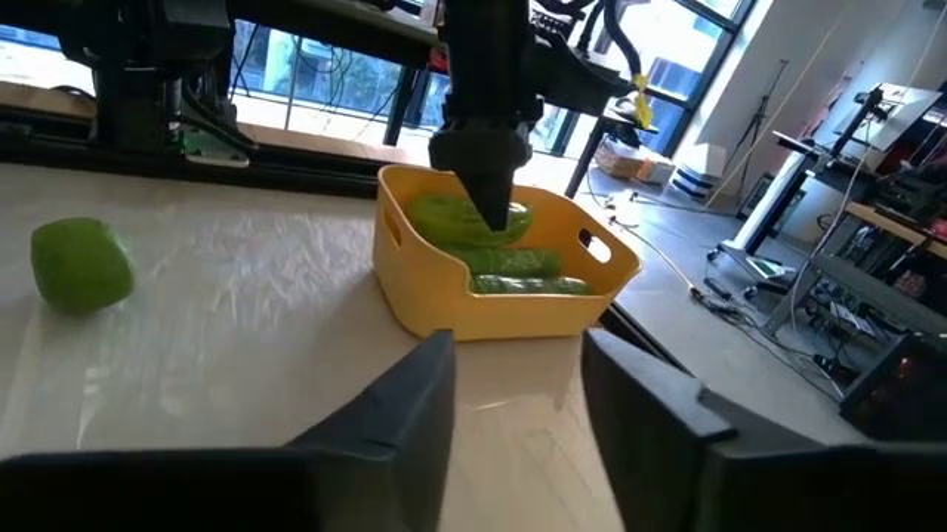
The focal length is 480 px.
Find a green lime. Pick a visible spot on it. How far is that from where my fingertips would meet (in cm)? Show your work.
Where the fingertips would meet: pixel (527, 349), depth ≈ 10.9 cm
Green lime: pixel (83, 275), depth ≈ 24.7 cm
Ahead = object depth - fingertip depth = 24.7 - 10.9 = 13.8 cm
Right of the fingertips ≈ -21.7 cm
Down from the fingertips ≈ -1.4 cm
Total distance = √(ahead² + right² + down²) = √(13.8² + (-21.7)² + (-1.4)²) = 25.8 cm
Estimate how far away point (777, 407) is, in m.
2.190
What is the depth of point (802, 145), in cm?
315.9
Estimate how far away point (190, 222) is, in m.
0.375
